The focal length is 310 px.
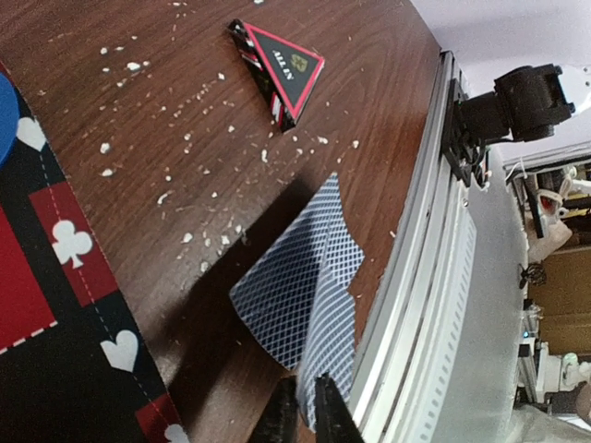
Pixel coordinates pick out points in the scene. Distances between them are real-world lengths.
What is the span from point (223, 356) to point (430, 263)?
0.644ft

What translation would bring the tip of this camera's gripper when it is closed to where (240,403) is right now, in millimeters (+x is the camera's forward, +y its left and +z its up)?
(25, 29, -23)

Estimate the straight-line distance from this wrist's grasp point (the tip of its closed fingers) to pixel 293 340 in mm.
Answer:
46

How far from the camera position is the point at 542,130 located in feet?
0.893

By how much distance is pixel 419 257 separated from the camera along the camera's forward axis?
0.242m

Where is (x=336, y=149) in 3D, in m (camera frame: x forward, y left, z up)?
(0.186, -0.020, 0.050)

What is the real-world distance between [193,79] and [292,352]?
135 mm

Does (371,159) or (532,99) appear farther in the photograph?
(532,99)

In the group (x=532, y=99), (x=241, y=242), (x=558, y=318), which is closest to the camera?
(x=241, y=242)

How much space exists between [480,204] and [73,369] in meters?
0.451

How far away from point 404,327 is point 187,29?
0.231 metres

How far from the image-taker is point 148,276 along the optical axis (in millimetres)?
103

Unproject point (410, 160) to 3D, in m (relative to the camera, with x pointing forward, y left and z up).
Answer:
(0.255, -0.092, 0.061)

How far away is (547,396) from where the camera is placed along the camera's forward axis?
63.3 centimetres

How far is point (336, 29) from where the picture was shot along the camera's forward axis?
215mm

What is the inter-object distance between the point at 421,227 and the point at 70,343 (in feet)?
0.811

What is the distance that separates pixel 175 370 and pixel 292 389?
5.1 cm

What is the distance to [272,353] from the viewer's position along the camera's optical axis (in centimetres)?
13.2

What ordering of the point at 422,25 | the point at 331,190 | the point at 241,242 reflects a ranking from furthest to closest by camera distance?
the point at 422,25 → the point at 331,190 → the point at 241,242

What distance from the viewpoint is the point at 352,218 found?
18.7 centimetres

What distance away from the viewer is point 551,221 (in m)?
0.977

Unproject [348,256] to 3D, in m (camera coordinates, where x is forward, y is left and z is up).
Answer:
(0.173, -0.025, -0.014)

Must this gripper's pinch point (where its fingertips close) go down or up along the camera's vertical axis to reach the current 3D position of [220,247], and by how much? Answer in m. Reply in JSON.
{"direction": "up", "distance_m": 0.045}

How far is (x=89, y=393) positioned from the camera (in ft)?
0.255

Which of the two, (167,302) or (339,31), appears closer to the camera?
(167,302)

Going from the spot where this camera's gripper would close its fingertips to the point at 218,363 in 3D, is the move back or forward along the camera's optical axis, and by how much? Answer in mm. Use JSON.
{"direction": "forward", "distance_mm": 22}

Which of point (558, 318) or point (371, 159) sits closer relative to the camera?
point (371, 159)
